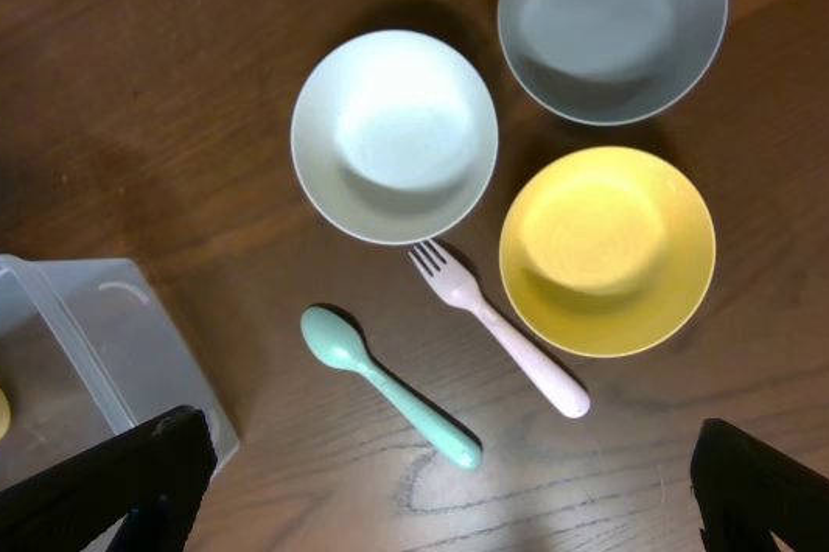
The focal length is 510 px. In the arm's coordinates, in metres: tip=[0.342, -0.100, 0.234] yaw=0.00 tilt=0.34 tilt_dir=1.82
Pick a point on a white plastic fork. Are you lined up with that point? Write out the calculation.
White plastic fork: at (447, 277)
Going straight down, the gripper lands at: (479, 288)
Error right in the image: about -0.021 m
Error up in the image: about 0.008 m
Image right, in the arm's axes = (cos(yaw), sin(yaw)) = (cos(0.00), sin(0.00)) = (1.000, 0.000)
Image up, in the arm's axes = (-sin(yaw), cos(yaw)) = (0.000, 1.000)
Move = error right * image right + error up * image up = -0.021 * (1.000, 0.000) + 0.008 * (0.000, 1.000) = (-0.021, 0.008) m
Goal = tip + move = (0.342, -0.100) + (-0.021, 0.008) = (0.321, -0.092) m
Length of the move = sqrt((-0.021)^2 + 0.008^2) = 0.022 m
Lined up (within 0.02 m)? 0.022 >= 0.02, so no
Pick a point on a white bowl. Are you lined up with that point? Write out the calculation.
White bowl: at (395, 123)
Going straight down, the gripper lands at: (479, 288)
Error right in the image: about -0.055 m
Error up in the image: about 0.108 m
Image right, in the arm's axes = (cos(yaw), sin(yaw)) = (cos(0.00), sin(0.00)) = (1.000, 0.000)
Image up, in the arm's axes = (-sin(yaw), cos(yaw)) = (0.000, 1.000)
Move = error right * image right + error up * image up = -0.055 * (1.000, 0.000) + 0.108 * (0.000, 1.000) = (-0.055, 0.108) m
Goal = tip + move = (0.342, -0.100) + (-0.055, 0.108) = (0.287, 0.008) m
Length of the move = sqrt((-0.055)^2 + 0.108^2) = 0.121 m
Lined up (within 0.02 m)? 0.121 >= 0.02, so no
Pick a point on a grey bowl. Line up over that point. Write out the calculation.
Grey bowl: at (610, 52)
Going straight down, the gripper lands at: (479, 288)
Error right in the image: about 0.080 m
Error up in the image: about 0.149 m
Image right, in the arm's axes = (cos(yaw), sin(yaw)) = (cos(0.00), sin(0.00)) = (1.000, 0.000)
Image up, in the arm's axes = (-sin(yaw), cos(yaw)) = (0.000, 1.000)
Move = error right * image right + error up * image up = 0.080 * (1.000, 0.000) + 0.149 * (0.000, 1.000) = (0.080, 0.149) m
Goal = tip + move = (0.342, -0.100) + (0.080, 0.149) = (0.422, 0.049) m
Length of the move = sqrt(0.080^2 + 0.149^2) = 0.169 m
Lined up to begin with (within 0.02 m)? 0.169 >= 0.02, so no
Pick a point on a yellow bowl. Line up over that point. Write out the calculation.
Yellow bowl: at (607, 234)
Going straight down, the gripper lands at: (479, 288)
Error right in the image: about 0.082 m
Error up in the image: about 0.036 m
Image right, in the arm's axes = (cos(yaw), sin(yaw)) = (cos(0.00), sin(0.00)) = (1.000, 0.000)
Image up, in the arm's axes = (-sin(yaw), cos(yaw)) = (0.000, 1.000)
Move = error right * image right + error up * image up = 0.082 * (1.000, 0.000) + 0.036 * (0.000, 1.000) = (0.082, 0.036) m
Goal = tip + move = (0.342, -0.100) + (0.082, 0.036) = (0.424, -0.064) m
Length of the move = sqrt(0.082^2 + 0.036^2) = 0.090 m
Lined up to begin with (within 0.02 m)? 0.090 >= 0.02, so no
